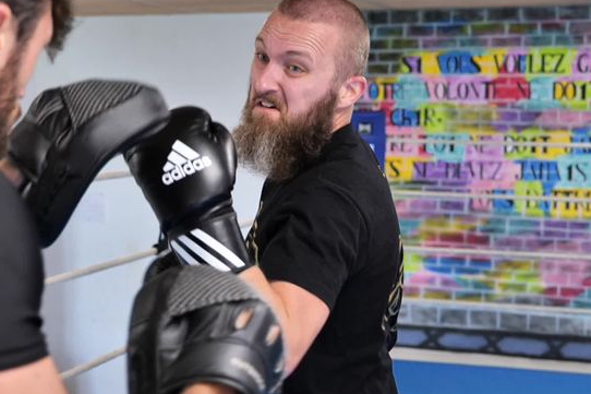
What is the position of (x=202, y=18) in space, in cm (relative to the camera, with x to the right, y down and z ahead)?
(-38, -73, 366)

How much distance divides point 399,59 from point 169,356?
299 centimetres

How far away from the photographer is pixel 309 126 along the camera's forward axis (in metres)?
1.32

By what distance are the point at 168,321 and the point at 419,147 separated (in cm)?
291

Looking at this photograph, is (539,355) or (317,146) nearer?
(317,146)

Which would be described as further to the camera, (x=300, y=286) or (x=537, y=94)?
(x=537, y=94)

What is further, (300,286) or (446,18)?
(446,18)

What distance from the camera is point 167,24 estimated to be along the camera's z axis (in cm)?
371

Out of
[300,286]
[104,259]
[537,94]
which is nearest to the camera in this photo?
[300,286]

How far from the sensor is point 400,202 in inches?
142

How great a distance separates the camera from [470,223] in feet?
11.5

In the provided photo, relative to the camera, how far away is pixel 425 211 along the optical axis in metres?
3.57

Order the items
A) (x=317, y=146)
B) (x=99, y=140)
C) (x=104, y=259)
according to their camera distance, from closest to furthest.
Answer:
(x=99, y=140), (x=317, y=146), (x=104, y=259)

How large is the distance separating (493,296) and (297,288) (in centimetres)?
261

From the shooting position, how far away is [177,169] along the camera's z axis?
1.05 meters

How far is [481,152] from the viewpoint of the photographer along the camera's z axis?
346 centimetres

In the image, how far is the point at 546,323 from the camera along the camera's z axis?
3.45 meters

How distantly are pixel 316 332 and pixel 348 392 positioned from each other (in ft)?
0.74

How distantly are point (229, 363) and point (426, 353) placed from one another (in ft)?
9.81

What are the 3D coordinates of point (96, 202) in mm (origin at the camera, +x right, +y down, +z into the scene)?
(-875, 24, 3927)

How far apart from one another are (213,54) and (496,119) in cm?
117

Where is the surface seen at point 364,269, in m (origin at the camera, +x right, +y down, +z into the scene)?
(0.09, 0.10, 1.20)

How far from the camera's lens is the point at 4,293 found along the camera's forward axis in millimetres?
633
